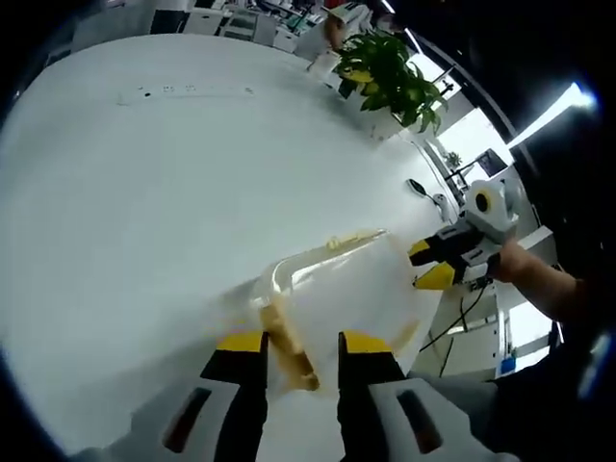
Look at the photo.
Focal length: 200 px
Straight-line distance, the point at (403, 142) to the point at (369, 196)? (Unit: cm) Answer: Close to 79.9 centimetres.
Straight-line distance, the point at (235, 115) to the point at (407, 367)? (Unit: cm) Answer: Close to 50.1 centimetres.
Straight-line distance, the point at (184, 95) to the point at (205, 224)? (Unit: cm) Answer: Close to 25.4 centimetres.
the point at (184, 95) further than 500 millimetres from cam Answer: nope
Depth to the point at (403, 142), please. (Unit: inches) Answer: Estimated at 36.3 inches.
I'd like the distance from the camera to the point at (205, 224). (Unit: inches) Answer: Its depth is about 7.2 inches.
